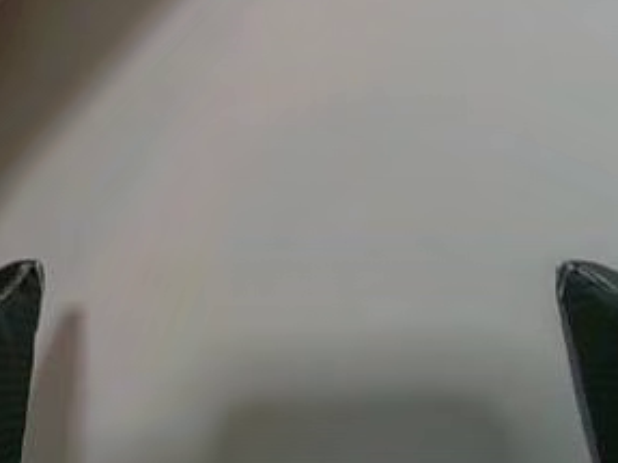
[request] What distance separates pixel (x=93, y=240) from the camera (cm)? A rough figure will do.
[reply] About 14 cm.
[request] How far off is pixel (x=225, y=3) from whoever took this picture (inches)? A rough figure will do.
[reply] About 6 in.
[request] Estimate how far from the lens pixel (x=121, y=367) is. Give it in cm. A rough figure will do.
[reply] About 12 cm.
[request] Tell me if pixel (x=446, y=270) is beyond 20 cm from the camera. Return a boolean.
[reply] False
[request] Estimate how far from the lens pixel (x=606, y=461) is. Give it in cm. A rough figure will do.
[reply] About 10 cm.
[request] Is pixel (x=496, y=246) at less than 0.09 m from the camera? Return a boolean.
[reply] False
